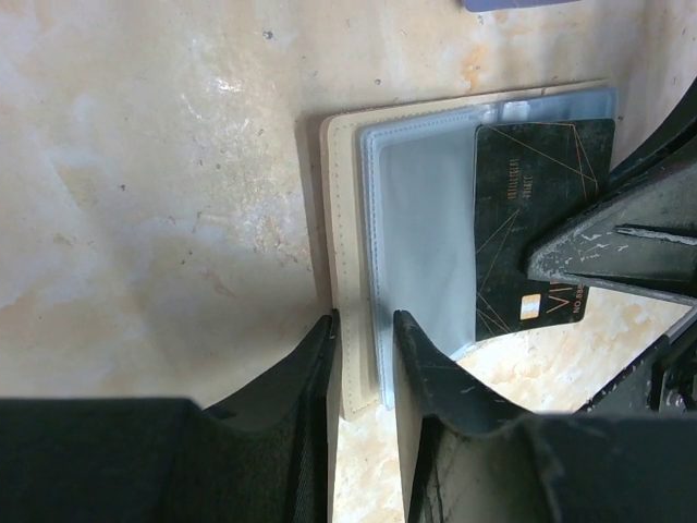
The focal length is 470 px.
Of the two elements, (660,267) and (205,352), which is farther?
(660,267)

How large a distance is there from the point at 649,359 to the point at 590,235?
210mm

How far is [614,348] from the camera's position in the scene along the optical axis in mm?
290

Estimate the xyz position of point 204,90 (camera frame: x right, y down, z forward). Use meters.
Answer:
(-0.034, -0.041, 0.113)

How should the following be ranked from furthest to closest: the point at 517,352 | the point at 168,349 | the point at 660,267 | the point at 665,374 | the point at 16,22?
the point at 665,374 > the point at 517,352 > the point at 660,267 > the point at 168,349 > the point at 16,22

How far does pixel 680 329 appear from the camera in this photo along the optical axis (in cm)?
34.8

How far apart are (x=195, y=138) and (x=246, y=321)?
52 millimetres

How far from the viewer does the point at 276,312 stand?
141 millimetres

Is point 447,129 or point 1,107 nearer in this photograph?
point 1,107

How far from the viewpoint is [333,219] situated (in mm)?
138

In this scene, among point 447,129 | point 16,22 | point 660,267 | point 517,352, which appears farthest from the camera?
point 517,352

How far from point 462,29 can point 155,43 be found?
97 mm

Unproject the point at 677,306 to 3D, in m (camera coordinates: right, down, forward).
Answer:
(0.243, 0.033, 0.335)

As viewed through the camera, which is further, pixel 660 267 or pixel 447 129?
pixel 660 267

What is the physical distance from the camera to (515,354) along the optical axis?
22.5 centimetres

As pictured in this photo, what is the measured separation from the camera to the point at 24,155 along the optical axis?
9.7 cm

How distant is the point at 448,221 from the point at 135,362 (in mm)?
105

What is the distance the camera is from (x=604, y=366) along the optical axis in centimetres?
29.0

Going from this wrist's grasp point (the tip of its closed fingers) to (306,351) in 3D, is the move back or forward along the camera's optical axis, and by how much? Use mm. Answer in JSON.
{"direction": "back", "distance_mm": 40}

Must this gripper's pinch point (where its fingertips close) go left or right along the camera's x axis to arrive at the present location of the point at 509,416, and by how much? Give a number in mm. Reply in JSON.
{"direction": "right", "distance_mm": 20}

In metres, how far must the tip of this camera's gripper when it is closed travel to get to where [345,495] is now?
0.08

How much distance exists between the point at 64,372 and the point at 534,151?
6.30 inches

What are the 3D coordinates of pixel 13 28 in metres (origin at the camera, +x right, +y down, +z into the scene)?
(-0.064, -0.044, 0.091)

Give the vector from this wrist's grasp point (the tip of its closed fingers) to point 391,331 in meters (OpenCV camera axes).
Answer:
(0.009, 0.005, 0.012)

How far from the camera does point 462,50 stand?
155 mm

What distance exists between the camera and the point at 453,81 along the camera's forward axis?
0.16m

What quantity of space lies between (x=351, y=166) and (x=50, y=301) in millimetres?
82
